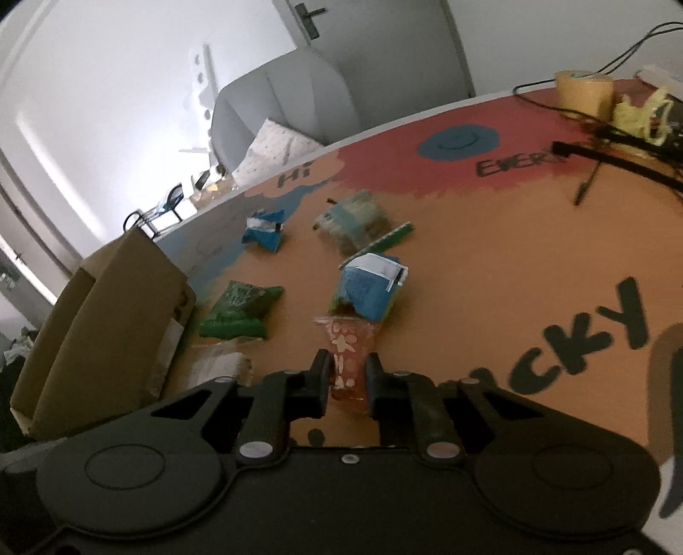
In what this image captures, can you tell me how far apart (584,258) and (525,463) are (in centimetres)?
17.4

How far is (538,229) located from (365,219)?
0.131 meters

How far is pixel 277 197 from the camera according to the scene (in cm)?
39.3

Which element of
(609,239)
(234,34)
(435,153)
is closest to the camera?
(609,239)

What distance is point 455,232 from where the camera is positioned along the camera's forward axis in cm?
22.8

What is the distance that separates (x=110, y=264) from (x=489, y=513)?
0.894 ft

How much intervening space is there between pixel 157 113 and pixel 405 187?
199.6cm

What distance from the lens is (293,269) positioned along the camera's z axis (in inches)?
10.76

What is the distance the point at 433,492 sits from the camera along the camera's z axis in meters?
0.044

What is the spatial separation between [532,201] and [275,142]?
0.870 metres

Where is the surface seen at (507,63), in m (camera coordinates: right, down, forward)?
(0.686, -0.953, 1.024)

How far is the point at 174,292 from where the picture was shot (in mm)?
257

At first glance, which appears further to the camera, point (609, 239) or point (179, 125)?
point (179, 125)

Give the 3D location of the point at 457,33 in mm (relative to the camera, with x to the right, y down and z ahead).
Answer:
(600, -1393, 1307)

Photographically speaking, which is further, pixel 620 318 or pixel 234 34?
pixel 234 34

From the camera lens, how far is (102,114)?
55.84 inches

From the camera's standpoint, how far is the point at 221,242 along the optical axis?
372mm

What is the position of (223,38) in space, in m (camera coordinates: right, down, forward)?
(-0.710, -1.354, 1.276)

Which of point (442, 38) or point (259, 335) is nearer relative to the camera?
point (259, 335)

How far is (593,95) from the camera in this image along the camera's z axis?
230 mm

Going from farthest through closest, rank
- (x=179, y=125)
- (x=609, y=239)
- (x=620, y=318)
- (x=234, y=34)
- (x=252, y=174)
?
(x=179, y=125) > (x=234, y=34) > (x=252, y=174) > (x=609, y=239) > (x=620, y=318)

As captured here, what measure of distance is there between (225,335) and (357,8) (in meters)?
1.821

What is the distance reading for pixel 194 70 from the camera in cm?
135.7
